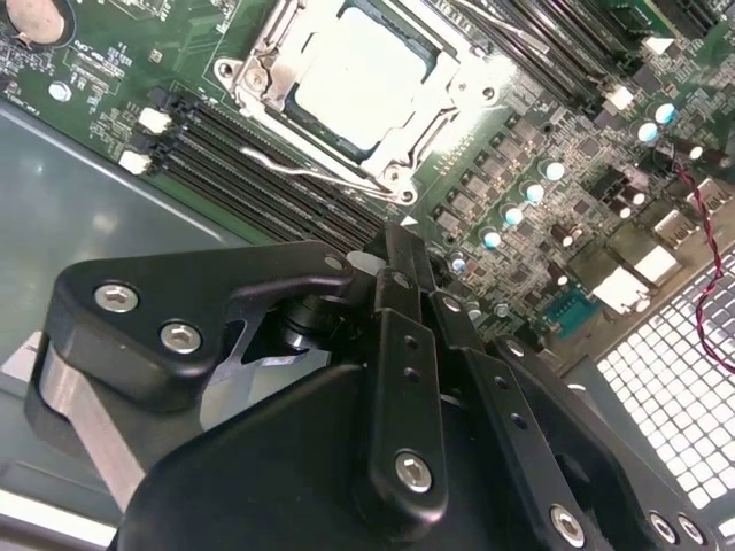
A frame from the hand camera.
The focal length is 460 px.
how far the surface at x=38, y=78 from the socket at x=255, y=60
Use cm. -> 9.2 cm
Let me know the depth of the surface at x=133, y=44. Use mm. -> 181 mm
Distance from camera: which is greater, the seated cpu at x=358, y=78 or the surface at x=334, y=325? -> the seated cpu at x=358, y=78
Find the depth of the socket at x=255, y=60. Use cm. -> 18.1 cm
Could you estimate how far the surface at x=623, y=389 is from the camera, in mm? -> 202 mm
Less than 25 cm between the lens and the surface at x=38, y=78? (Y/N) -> Y
